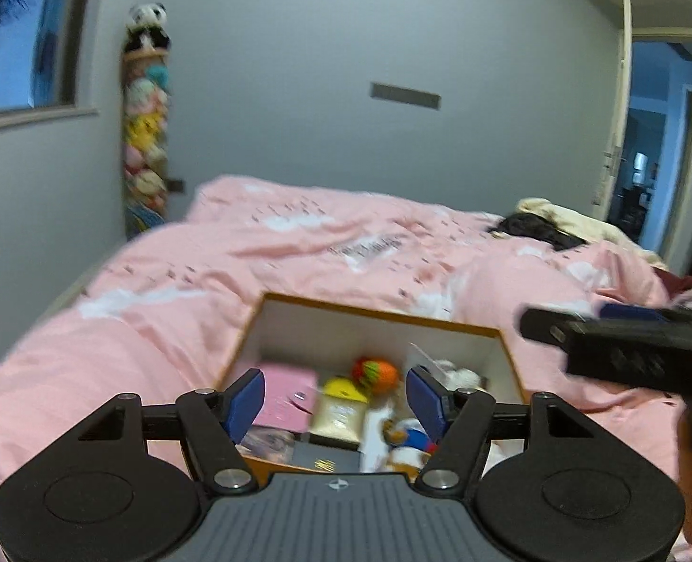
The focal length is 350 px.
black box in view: True.
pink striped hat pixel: Can't see any pink striped hat.
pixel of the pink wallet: (286, 397)
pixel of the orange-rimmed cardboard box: (374, 312)
